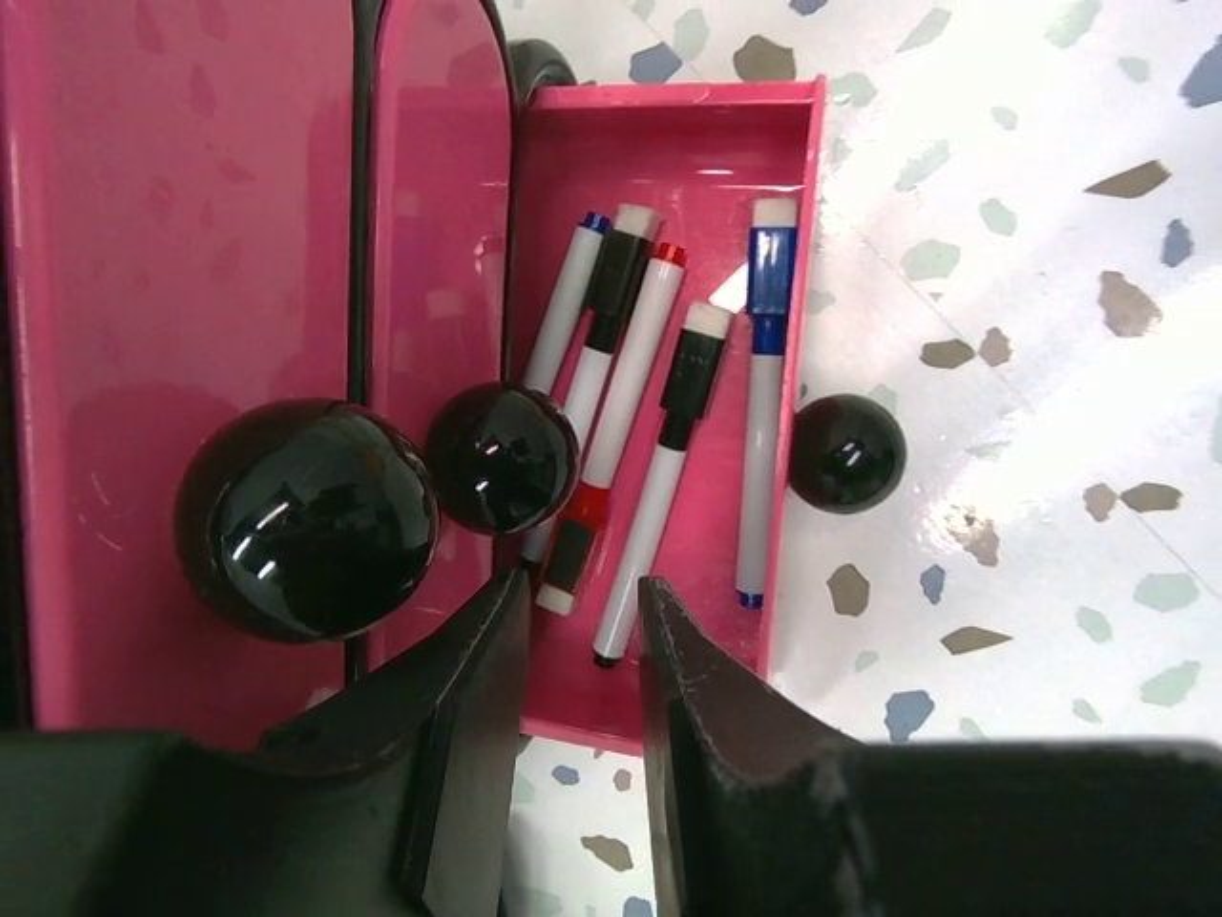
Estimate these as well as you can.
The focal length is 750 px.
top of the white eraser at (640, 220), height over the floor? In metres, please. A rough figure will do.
Its top is 0.03 meters up.
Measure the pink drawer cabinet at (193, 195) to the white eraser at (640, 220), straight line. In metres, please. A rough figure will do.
Roughly 0.13 meters.
